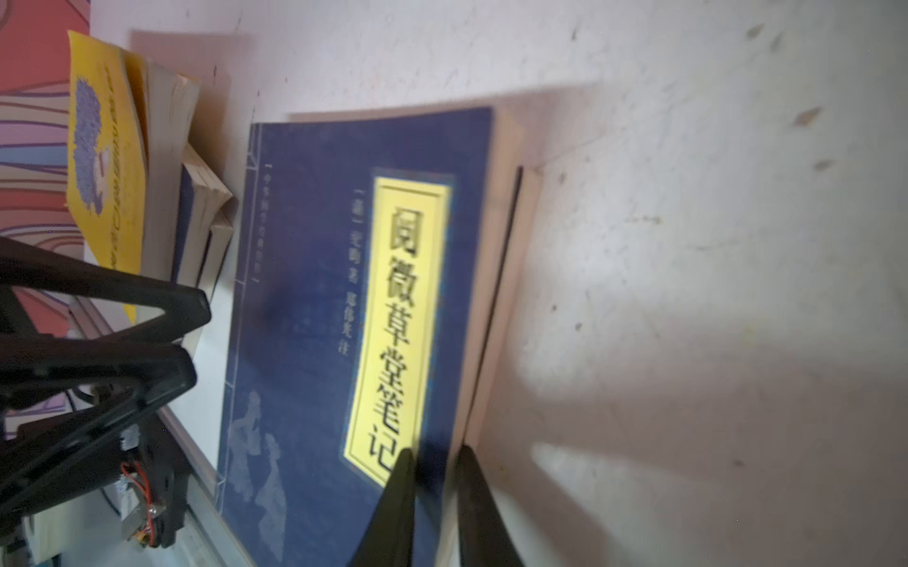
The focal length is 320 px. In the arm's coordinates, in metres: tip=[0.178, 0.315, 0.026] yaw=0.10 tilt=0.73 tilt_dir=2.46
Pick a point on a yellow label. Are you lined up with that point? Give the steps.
Yellow label: pixel (408, 203)
Where the gripper would land if lowered vertically: (441, 463)
Offset right in the picture ≈ -0.009 m
Offset up in the picture ≈ 0.073 m
Picture right, in the arm's axes = (cos(yaw), sin(yaw)) = (cos(0.10), sin(0.10)) = (0.995, 0.100)
Picture up, in the arm's axes = (-sin(yaw), cos(yaw)) = (-0.100, 0.995)
Move = offset right × picture right + offset up × picture up = -0.009 × (0.995, 0.100) + 0.073 × (-0.100, 0.995) = (-0.016, 0.072) m
Goal = tip + move = (0.178, 0.315) + (-0.016, 0.072) = (0.162, 0.387) m
Length of the move = √((-0.016)² + 0.072²) = 0.074 m
Lined up (within 0.02 m)? 0.074 ≥ 0.02, so no
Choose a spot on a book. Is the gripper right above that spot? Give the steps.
Book: pixel (379, 201)
Where the gripper would land if lowered vertically: (441, 463)
Offset right in the picture ≈ -0.021 m
Offset up in the picture ≈ 0.075 m
Picture right, in the arm's axes = (cos(yaw), sin(yaw)) = (cos(0.10), sin(0.10)) = (0.995, 0.100)
Picture up, in the arm's axes = (-sin(yaw), cos(yaw)) = (-0.100, 0.995)
Move = offset right × picture right + offset up × picture up = -0.021 × (0.995, 0.100) + 0.075 × (-0.100, 0.995) = (-0.028, 0.073) m
Goal = tip + move = (0.178, 0.315) + (-0.028, 0.073) = (0.150, 0.388) m
Length of the move = √((-0.028)² + 0.073²) = 0.078 m
Lined up (within 0.02 m)? 0.078 ≥ 0.02, so no
